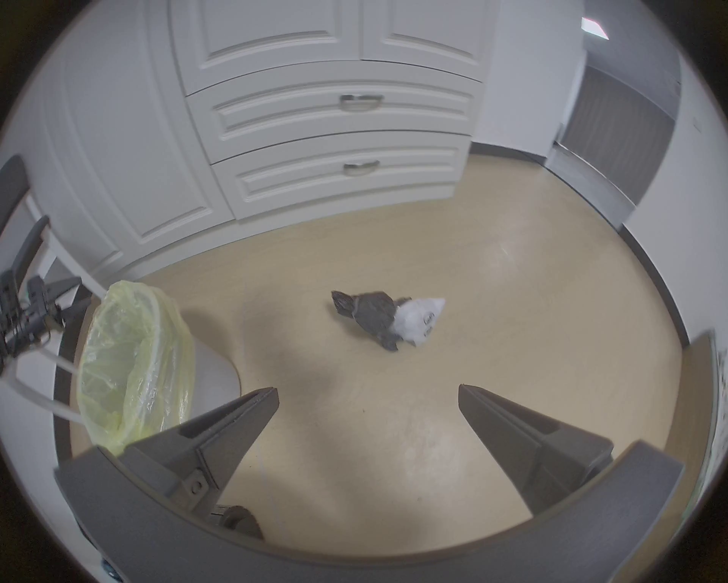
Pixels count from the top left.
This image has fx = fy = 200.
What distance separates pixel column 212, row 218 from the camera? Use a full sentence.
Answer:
Measured from the camera, pixel column 212, row 218 is 47.2 cm away.
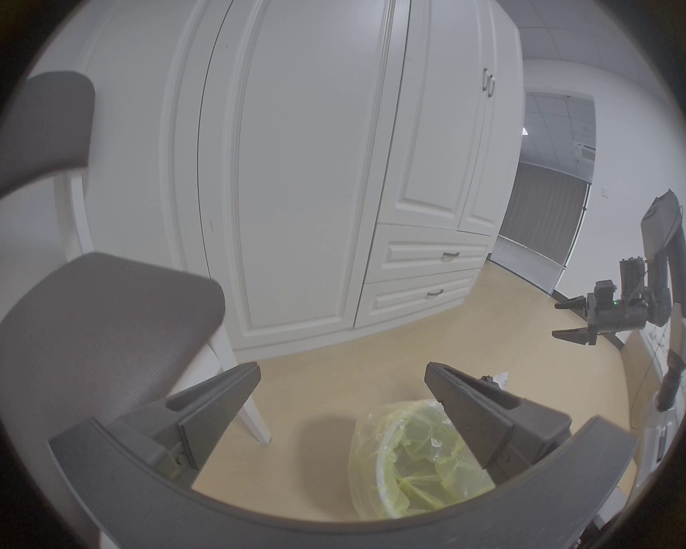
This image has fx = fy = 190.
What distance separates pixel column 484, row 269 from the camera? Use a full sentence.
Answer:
Measured from the camera, pixel column 484, row 269 is 169.1 cm away.
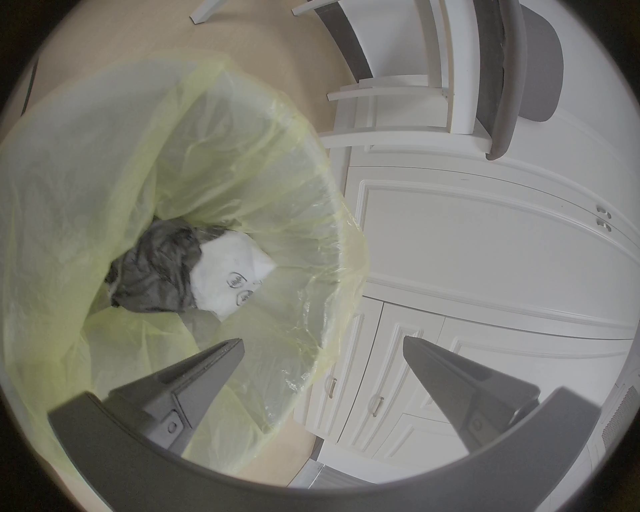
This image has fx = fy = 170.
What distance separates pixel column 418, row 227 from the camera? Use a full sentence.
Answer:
Measured from the camera, pixel column 418, row 227 is 43.3 cm away.
